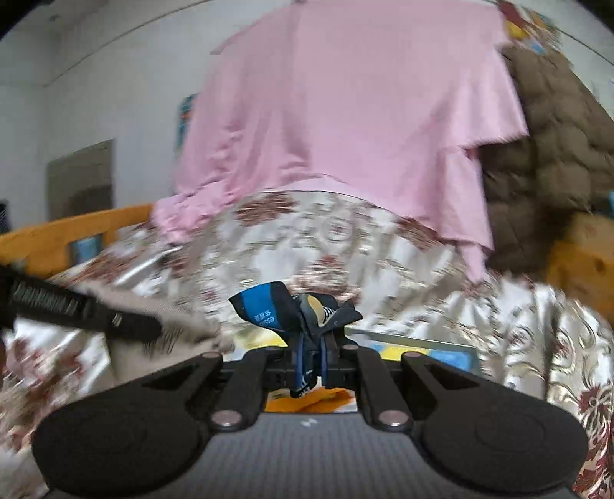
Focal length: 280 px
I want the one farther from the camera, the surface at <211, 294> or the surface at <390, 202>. The surface at <390, 202>.
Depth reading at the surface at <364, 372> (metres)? 0.080 meters.
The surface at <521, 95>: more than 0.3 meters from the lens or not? Yes.
